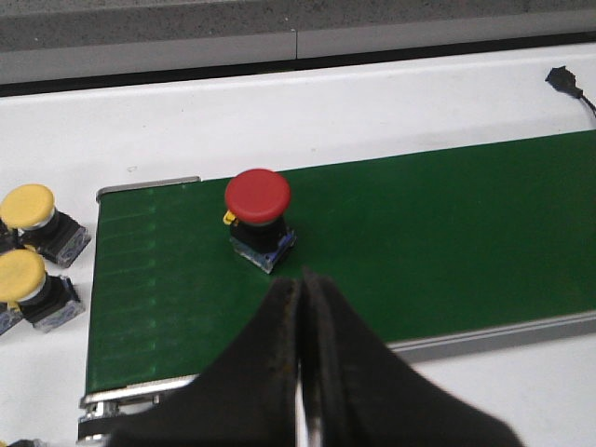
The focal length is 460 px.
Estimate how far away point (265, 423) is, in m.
0.06
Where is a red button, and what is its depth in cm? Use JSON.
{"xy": [257, 195], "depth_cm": 27.0}
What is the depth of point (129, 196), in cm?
35.1
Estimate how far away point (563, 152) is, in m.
0.38
